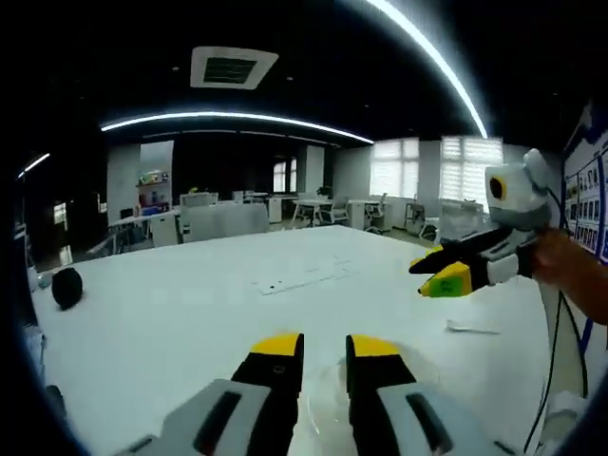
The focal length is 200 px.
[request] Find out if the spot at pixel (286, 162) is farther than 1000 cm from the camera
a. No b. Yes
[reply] a
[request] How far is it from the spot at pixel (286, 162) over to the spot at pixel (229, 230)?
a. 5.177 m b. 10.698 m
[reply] a
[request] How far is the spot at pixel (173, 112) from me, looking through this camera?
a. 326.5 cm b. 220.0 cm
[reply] b
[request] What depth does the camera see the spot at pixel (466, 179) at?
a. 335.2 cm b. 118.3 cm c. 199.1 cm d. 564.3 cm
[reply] a
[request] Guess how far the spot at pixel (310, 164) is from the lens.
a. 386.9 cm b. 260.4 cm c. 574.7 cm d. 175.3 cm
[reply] c
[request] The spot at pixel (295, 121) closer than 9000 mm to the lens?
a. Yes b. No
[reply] a
